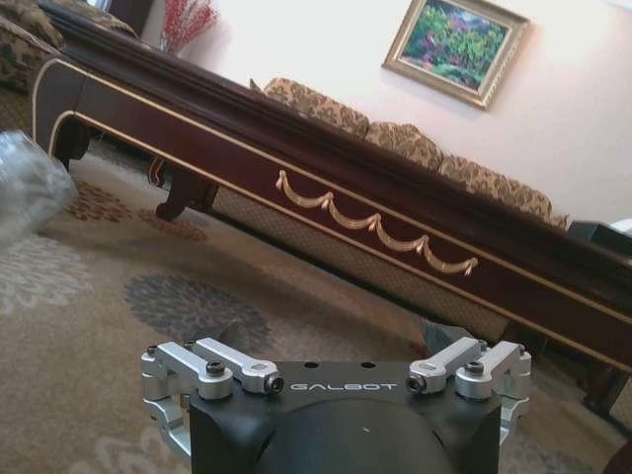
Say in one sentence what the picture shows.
A tilted, low view of a living room shows a dark wooden table with gold trim, a patterned sofa behind it and part of a robot gripper in front.
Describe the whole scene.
A black and silver gripper is at the bottom of the view, above a beige carpet with large flower patterns. A dark wooden table with gold decoration runs across the middle, and a clear, shiny plastic-looking item is at the left edge. Behind the table are a patterned sofa, some red decorative stems and a framed painting on a pale wall.
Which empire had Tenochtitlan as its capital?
Tenochtitlan was the capital of the Aztec Empire.
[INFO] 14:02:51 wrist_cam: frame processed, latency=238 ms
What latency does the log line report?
238 ms
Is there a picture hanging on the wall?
Yes, there is.
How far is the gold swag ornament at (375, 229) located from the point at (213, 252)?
Roughly 0.80m.
